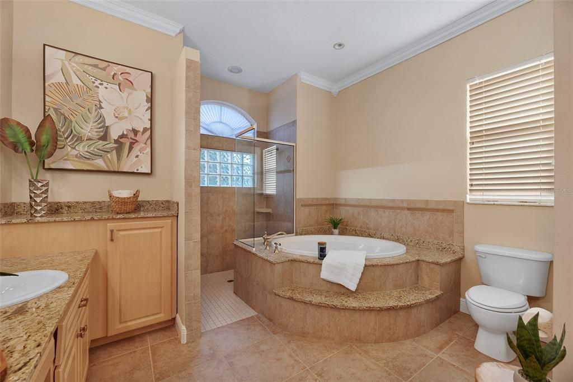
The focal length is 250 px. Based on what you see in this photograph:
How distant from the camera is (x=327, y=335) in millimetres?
2033

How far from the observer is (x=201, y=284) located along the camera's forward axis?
10.6 ft

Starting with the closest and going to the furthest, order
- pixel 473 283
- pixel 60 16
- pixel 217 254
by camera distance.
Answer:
pixel 60 16 < pixel 473 283 < pixel 217 254

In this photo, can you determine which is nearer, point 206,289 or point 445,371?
point 445,371

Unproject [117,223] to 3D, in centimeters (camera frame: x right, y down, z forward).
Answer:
(-127, 24, 187)

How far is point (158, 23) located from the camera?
2.36 meters

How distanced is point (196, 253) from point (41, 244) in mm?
971

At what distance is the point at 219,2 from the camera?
2.20 m

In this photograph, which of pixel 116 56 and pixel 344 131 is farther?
pixel 344 131

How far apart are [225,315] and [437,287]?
1.99 meters

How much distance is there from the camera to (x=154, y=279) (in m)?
2.03

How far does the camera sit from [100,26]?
7.07 feet

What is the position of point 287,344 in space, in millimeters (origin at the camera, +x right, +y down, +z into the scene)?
(11, 1205, 1959)

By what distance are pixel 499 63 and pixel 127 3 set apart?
3.33m

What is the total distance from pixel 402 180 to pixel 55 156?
3.33 m

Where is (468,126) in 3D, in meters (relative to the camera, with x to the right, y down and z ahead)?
(1.76, -0.63, 2.42)

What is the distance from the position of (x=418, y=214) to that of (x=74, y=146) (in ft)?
11.0

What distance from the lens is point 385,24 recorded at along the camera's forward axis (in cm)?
247

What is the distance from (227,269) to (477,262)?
3.05 meters

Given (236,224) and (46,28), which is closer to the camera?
(46,28)

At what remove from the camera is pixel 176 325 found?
2141 mm

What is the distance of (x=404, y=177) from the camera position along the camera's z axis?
293 centimetres

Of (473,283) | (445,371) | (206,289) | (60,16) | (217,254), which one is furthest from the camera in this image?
(217,254)
